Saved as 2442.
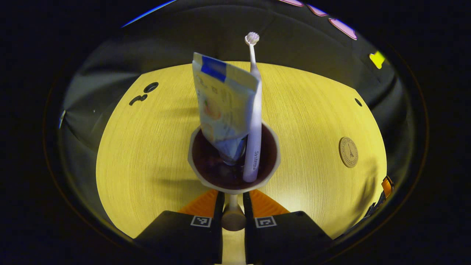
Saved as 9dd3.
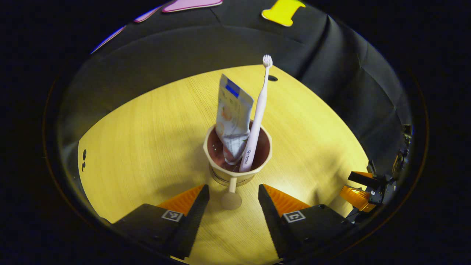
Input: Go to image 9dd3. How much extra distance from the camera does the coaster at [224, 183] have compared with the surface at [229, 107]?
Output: 9.2 centimeters
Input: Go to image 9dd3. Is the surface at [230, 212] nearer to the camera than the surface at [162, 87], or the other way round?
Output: the surface at [230, 212]
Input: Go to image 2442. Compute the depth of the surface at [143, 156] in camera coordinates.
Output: 17.9 centimeters
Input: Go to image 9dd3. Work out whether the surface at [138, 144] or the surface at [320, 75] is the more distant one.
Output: the surface at [320, 75]
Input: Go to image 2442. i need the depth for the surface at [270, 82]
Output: 27.4 centimeters
